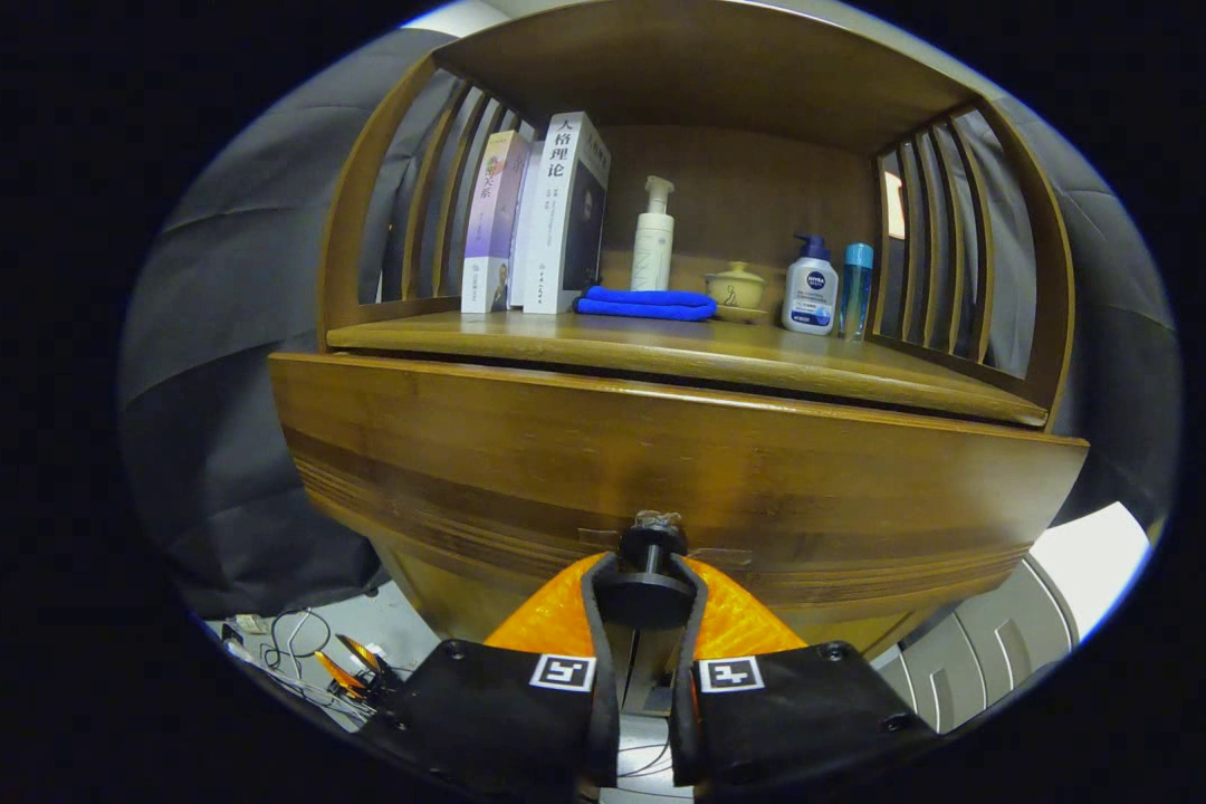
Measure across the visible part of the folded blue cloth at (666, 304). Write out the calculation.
Physical size ~ 13.6 cm
Edges: (576, 300), (716, 307)
Size in pixels = sqrt((716 - 576)**2 + (307 - 300)**2) = 140 px
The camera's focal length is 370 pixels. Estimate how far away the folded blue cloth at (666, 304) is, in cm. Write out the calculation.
Depth = focal length * physical size / size in pixels = 370 * 13.6 / 140 = 35.9 cm
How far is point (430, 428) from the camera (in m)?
0.159
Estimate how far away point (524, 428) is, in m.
0.152
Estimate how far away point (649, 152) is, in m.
0.405
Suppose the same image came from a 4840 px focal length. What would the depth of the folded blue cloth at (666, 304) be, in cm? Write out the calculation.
Depth = focal length * physical size / size in pixels = 4840 * 13.6 / 140 = 470.2 cm
